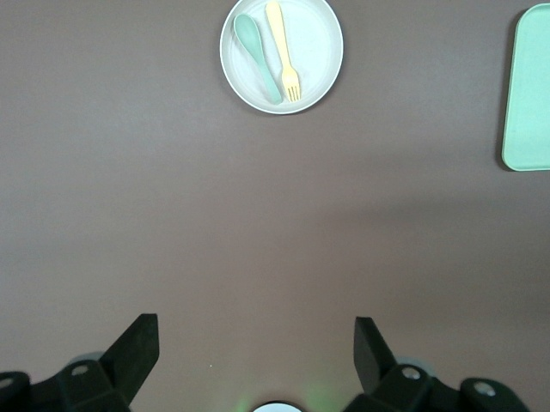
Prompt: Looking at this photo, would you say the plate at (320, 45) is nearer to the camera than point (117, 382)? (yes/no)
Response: No

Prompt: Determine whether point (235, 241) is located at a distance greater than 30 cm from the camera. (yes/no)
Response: Yes

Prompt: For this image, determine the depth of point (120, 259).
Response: 63.1 cm

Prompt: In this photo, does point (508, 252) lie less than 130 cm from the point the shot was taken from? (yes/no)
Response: Yes

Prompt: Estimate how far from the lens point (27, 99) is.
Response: 57.4 cm

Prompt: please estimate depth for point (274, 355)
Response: 66.8 cm

